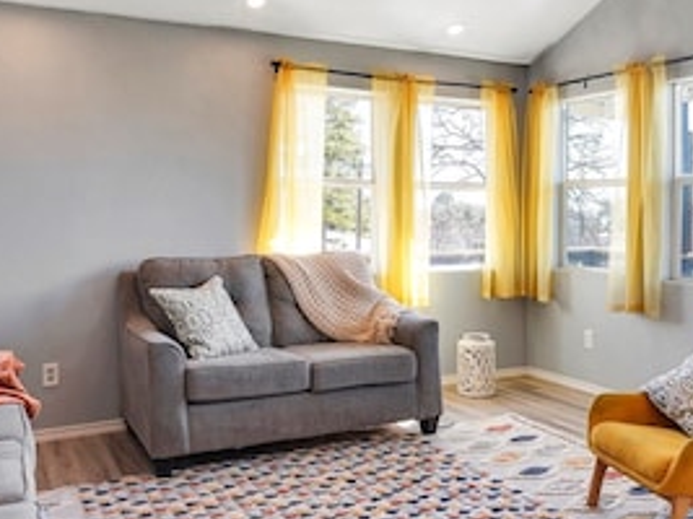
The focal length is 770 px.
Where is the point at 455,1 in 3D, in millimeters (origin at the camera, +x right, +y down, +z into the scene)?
(693, -1624, 4685)

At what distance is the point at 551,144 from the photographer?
5.41m

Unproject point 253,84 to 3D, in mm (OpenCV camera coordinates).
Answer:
(-568, -1100, 4770)

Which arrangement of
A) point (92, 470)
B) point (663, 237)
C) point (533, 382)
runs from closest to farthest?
point (92, 470)
point (663, 237)
point (533, 382)

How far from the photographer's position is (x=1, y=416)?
9.37 ft

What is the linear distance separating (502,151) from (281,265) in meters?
1.93

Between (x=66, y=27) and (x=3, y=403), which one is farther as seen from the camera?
(x=66, y=27)

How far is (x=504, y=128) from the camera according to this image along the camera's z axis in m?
5.49

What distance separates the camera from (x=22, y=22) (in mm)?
4223

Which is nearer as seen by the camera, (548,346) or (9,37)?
(9,37)

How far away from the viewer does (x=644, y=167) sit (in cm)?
452

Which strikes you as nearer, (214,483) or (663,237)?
(214,483)

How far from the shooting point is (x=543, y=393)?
5160 mm

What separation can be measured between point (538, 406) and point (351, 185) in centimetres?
188

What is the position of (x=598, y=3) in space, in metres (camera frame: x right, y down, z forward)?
(1.69, -1.72, 4.94)

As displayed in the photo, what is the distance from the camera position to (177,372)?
3.64m

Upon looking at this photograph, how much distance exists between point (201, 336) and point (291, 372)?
0.50 m

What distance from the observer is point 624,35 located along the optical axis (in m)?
4.76

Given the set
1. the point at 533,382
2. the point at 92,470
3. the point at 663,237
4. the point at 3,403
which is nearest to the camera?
the point at 3,403

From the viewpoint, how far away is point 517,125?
5.64 meters

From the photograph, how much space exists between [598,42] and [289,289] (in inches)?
103

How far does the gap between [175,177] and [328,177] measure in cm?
103

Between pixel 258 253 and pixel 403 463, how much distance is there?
1666 mm
